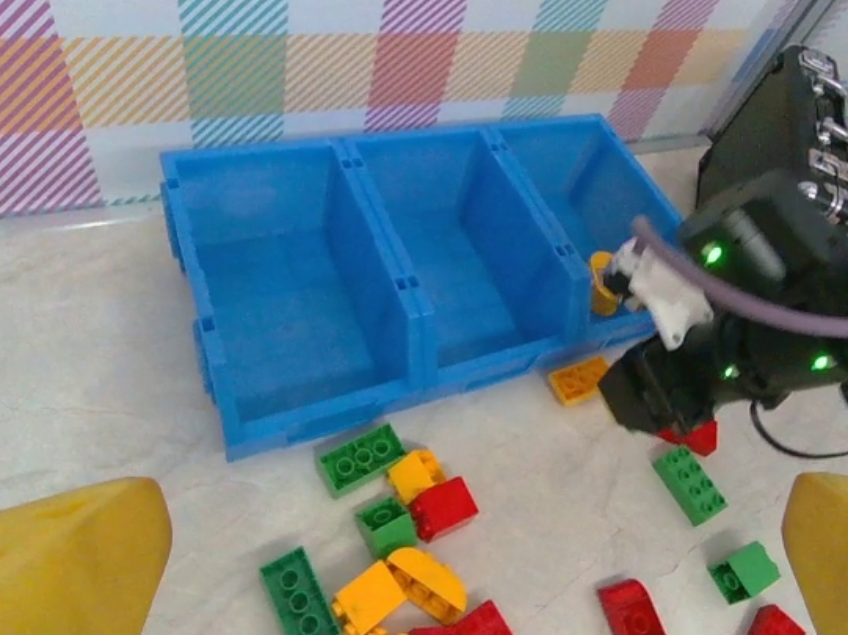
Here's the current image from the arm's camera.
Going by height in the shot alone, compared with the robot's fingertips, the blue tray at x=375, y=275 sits higher.
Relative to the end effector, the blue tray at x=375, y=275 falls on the left.
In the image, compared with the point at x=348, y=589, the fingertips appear higher.
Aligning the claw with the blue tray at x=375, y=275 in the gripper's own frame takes 78 mm left and 151 mm down.
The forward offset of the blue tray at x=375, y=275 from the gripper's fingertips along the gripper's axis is 392 mm.
